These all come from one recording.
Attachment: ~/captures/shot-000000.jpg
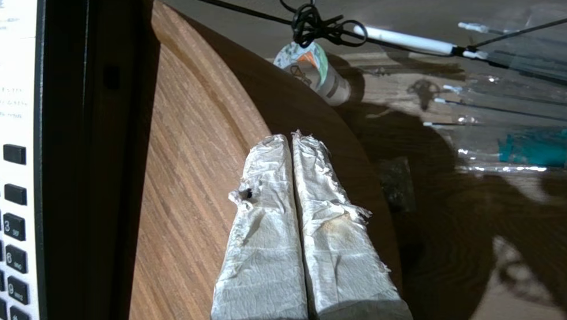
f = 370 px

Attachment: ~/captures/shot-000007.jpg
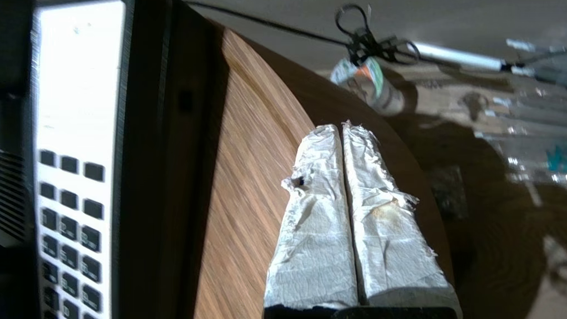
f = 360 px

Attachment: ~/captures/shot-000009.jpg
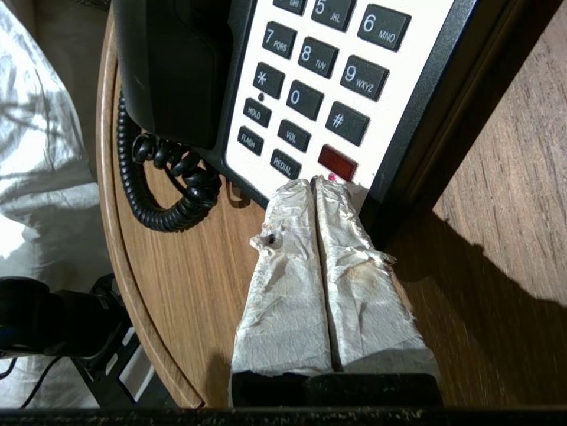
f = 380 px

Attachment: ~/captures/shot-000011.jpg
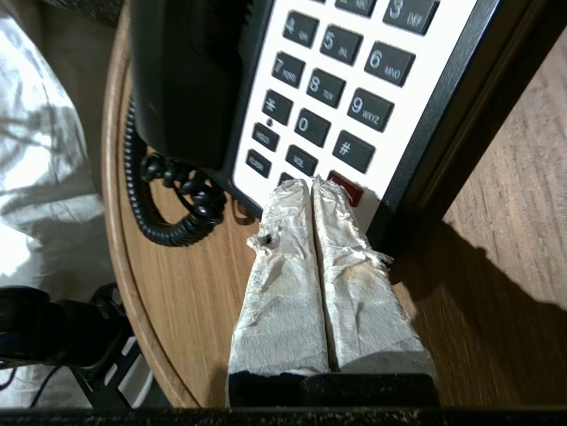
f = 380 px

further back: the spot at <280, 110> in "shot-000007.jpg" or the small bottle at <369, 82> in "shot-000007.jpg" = small bottle at <369, 82> in "shot-000007.jpg"
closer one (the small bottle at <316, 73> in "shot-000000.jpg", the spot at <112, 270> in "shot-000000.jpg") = spot at <112, 270> in "shot-000000.jpg"
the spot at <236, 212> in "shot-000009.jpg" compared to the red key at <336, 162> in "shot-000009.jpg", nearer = red key at <336, 162> in "shot-000009.jpg"
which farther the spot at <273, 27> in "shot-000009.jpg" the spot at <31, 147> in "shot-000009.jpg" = spot at <31, 147> in "shot-000009.jpg"
